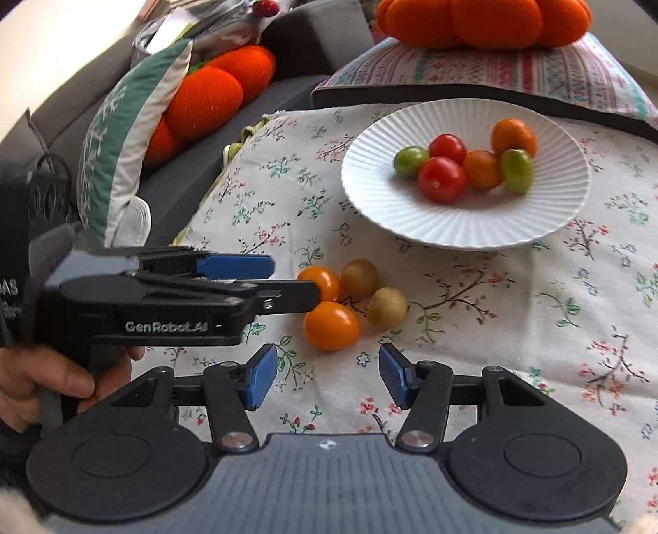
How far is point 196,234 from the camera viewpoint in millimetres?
358

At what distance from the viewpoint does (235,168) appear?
1.318ft

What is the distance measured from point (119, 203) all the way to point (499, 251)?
50.4 centimetres

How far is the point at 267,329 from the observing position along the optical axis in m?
0.235

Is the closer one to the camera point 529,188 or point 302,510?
point 302,510

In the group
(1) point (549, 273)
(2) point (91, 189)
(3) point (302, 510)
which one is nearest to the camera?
(3) point (302, 510)

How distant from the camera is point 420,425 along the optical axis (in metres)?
0.062

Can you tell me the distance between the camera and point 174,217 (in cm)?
41.2

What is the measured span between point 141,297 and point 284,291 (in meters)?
0.079

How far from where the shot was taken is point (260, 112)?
479 millimetres

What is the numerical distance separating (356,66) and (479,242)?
1.324 feet

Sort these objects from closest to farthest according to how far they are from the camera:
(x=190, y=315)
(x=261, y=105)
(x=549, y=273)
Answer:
(x=190, y=315) < (x=549, y=273) < (x=261, y=105)

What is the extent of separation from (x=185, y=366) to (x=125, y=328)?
155 millimetres

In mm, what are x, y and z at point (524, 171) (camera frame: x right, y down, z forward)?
(150, -81, 185)

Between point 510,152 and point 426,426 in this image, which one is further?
point 510,152

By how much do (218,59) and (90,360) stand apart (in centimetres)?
56.8

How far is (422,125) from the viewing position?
276 millimetres

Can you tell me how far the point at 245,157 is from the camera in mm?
404

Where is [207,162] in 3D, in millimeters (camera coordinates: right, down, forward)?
(-189, -184, 434)

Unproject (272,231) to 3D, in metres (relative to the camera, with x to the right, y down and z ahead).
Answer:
(-0.055, -0.049, 0.307)

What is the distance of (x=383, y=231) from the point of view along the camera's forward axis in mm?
250

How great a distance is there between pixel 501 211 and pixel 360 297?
12.7 centimetres
